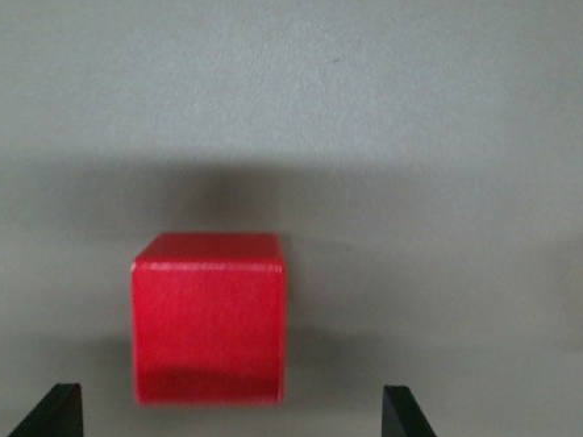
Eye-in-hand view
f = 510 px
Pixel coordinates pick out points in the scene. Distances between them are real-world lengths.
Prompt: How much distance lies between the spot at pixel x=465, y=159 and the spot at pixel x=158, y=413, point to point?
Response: 17.1 cm

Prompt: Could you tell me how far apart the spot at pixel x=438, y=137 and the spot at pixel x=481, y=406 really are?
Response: 12.2 cm

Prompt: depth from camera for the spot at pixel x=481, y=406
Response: 23.4 cm

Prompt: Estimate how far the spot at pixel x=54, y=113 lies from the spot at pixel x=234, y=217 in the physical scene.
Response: 8.4 cm

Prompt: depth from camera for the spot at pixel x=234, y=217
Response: 21.2 cm

